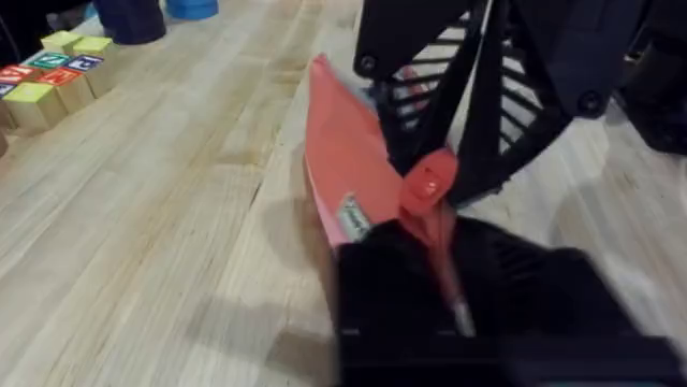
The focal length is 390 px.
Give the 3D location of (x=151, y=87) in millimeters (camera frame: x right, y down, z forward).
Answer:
(-206, -120, 426)

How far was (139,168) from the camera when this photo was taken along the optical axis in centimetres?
33.5

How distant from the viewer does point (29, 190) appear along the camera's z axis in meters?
0.31

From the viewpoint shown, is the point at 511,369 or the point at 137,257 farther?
the point at 137,257

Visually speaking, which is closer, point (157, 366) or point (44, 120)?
point (157, 366)

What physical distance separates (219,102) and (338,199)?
0.25 metres

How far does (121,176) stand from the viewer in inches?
12.86

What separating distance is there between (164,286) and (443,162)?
198 millimetres

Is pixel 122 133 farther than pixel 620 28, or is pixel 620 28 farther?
pixel 122 133

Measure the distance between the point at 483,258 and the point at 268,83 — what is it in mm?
354

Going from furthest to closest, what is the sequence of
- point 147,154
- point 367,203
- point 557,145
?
point 557,145
point 147,154
point 367,203

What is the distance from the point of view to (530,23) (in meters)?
0.13

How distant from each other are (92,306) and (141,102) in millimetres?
237

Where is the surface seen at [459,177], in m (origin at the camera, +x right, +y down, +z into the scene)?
(0.050, -0.008, 0.164)

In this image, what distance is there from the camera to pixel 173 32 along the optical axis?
20.70 inches

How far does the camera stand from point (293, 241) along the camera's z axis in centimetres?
29.0

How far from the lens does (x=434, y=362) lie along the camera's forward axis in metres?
0.11

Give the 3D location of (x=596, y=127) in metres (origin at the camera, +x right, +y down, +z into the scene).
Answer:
(0.282, -0.077, 0.430)

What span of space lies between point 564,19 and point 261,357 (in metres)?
0.22

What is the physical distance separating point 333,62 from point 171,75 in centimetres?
19.3

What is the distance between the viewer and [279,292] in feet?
0.85

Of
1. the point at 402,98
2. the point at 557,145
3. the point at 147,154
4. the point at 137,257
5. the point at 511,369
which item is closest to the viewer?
the point at 511,369

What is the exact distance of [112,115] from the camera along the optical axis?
1.269ft
